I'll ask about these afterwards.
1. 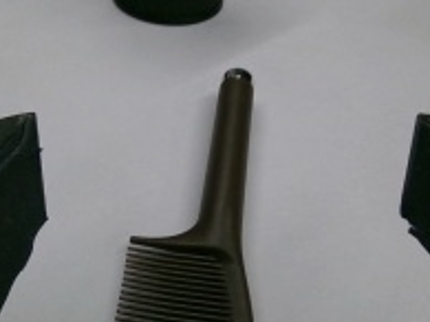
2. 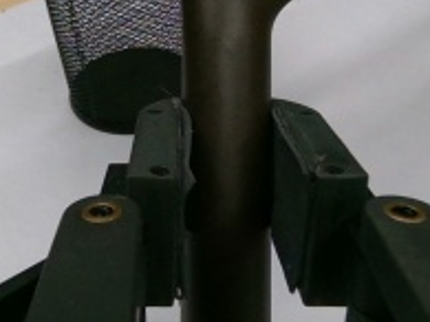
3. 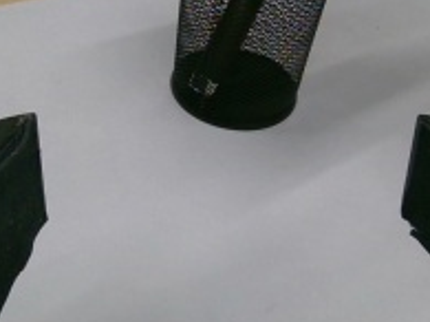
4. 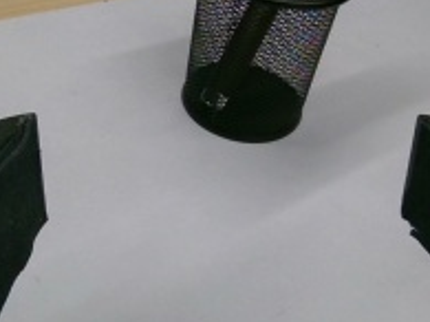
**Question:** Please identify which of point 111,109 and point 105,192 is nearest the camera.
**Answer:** point 105,192

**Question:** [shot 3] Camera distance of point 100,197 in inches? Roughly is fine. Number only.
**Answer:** 9

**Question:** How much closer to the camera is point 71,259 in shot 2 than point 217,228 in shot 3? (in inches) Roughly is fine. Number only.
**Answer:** 7

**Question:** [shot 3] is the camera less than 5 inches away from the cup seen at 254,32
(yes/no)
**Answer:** no

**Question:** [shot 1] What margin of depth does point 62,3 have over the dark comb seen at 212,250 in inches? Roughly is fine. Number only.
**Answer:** 6

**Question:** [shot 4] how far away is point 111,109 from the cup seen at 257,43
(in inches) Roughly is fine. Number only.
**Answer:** 4

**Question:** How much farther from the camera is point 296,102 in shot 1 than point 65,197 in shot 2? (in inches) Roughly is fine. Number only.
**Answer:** 2

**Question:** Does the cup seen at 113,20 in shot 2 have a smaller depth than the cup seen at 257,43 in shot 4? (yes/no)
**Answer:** yes

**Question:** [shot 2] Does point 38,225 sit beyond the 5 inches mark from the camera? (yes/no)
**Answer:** yes

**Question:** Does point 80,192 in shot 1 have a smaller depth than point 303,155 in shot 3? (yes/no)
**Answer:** yes

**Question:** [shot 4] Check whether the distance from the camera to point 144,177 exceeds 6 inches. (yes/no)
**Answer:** yes

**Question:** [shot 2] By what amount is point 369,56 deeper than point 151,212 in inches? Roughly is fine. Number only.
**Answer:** 10

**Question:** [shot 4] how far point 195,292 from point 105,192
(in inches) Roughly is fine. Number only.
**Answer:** 3

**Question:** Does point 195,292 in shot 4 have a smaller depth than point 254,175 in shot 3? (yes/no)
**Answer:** yes

